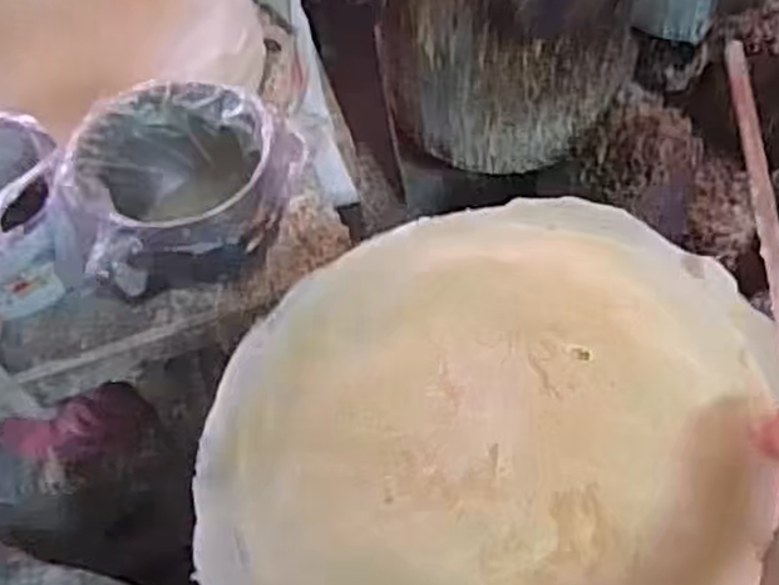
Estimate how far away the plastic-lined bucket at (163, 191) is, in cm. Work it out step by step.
Edge pixels: (54, 183), (295, 181)
Actual size ~ 18.8 cm
Size in the image = sqrt((295 - 54)**2 + (183 - 181)**2) = 241 px
Focal length ~ 870 px
Depth = focal length * actual size / size in the image = 870 * 18.8 / 241 = 67.9 cm
